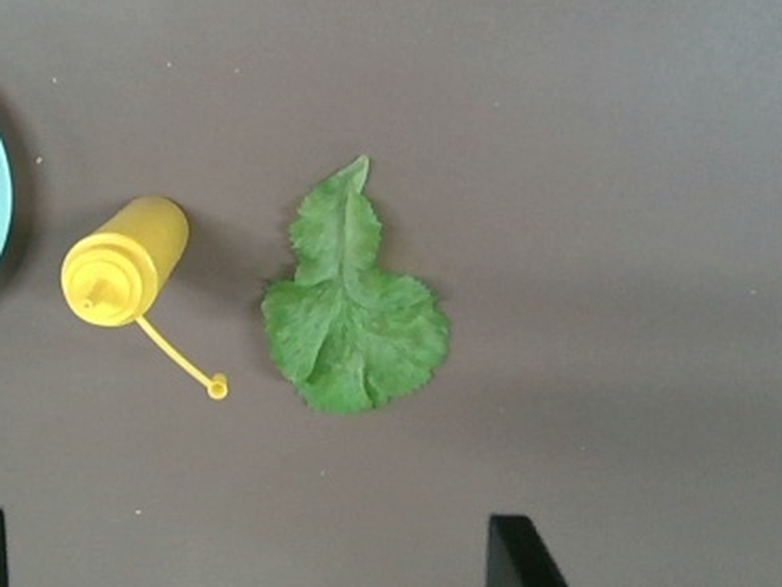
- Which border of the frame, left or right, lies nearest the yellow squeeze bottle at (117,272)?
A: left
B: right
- A: left
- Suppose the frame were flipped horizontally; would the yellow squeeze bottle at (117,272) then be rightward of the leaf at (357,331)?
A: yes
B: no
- A: yes
